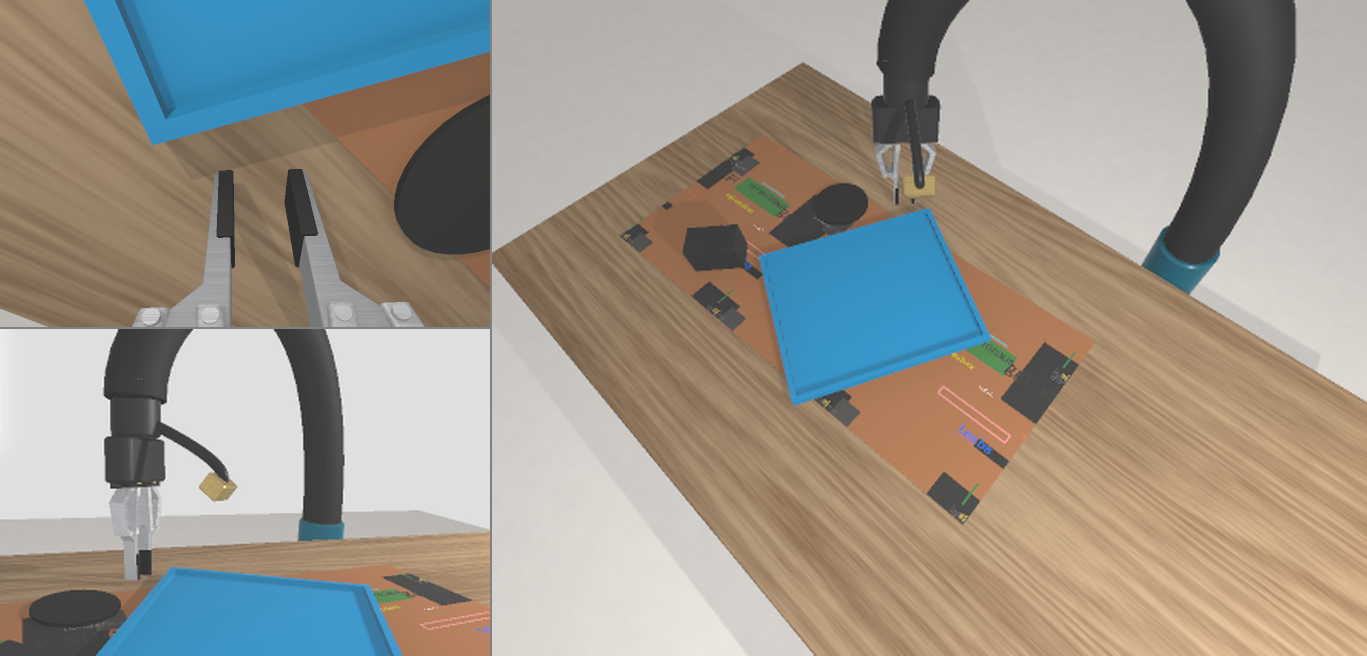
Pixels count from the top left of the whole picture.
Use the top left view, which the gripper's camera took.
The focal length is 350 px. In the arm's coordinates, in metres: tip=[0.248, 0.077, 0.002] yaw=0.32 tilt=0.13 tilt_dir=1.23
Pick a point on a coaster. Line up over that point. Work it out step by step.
Coaster: pixel (484, 173)
Going straight down, the gripper lands at: (257, 179)
Offset right in the picture: about 0.097 m
Offset up in the picture: about 0.000 m
Picture right, in the arm's axes = (cos(yaw), sin(yaw)) = (cos(0.32), sin(0.32)) = (0.949, 0.315)
Picture up, in the arm's axes = (-sin(yaw), cos(yaw)) = (-0.315, 0.949)
Move = offset right * picture right + offset up * picture up = 0.097 * (0.949, 0.315) + 0.000 * (-0.315, 0.949) = (0.092, 0.031) m
Target = tip + move = (0.248, 0.077) + (0.092, 0.031) = (0.340, 0.108) m
Distance to move = sqrt(0.092^2 + 0.031^2) = 0.097 m
Lined up to begin with (within 0.02 m)? 0.097 >= 0.02, so no
